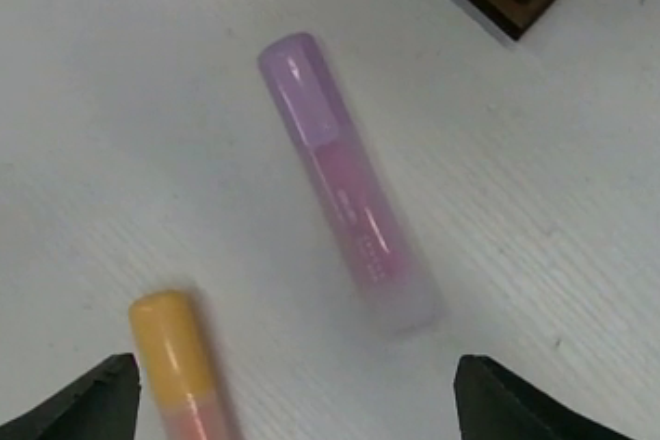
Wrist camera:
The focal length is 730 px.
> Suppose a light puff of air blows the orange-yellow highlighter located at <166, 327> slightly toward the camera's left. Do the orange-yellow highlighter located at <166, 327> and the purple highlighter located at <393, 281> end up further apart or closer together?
Further apart.
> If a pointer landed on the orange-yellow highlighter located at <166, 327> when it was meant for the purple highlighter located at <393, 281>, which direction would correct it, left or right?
Right.
